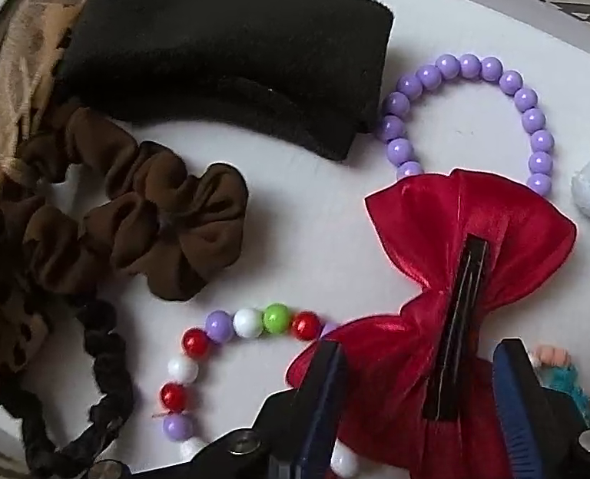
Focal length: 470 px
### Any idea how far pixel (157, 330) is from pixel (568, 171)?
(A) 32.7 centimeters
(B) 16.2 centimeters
B

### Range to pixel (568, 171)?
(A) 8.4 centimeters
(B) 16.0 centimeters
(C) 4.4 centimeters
B

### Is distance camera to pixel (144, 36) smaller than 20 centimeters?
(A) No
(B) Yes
B

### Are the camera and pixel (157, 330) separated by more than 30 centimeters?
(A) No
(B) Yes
A

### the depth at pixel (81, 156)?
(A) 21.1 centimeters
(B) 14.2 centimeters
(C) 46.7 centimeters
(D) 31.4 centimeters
B

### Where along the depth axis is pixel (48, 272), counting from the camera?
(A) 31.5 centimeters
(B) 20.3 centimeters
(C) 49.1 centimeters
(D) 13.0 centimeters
D

